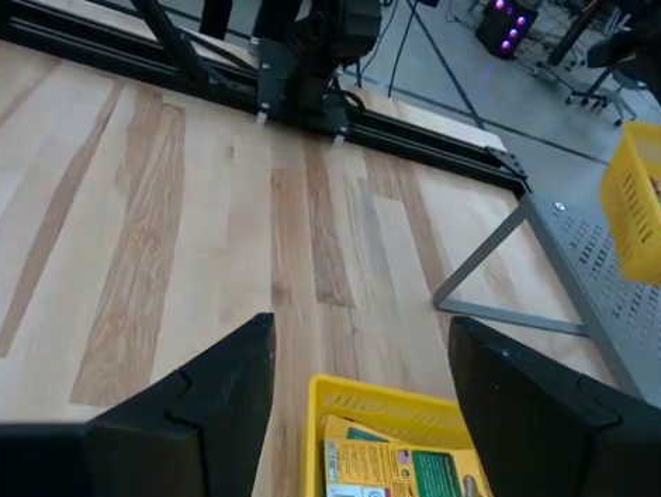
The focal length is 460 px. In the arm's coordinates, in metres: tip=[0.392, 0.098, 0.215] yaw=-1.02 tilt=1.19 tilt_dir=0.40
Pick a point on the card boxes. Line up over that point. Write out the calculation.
Card boxes: at (398, 472)
Where the gripper would land: below the image
Error right in the image: about 0.116 m
Error up in the image: about 0.051 m
Image right, in the arm's axes = (cos(yaw), sin(yaw)) = (cos(-1.02), sin(-1.02)) = (0.523, -0.852)
Image up, in the arm's axes = (-sin(yaw), cos(yaw)) = (0.852, 0.523)
Move = error right * image right + error up * image up = 0.116 * (0.523, -0.852) + 0.051 * (0.852, 0.523) = (0.104, -0.072) m
Goal = tip + move = (0.392, 0.098) + (0.104, -0.072) = (0.496, 0.026) m
Distance to move = sqrt(0.104^2 + (-0.072)^2) = 0.126 m
Lined up already (within 0.02 m)? 0.126 >= 0.02, so no
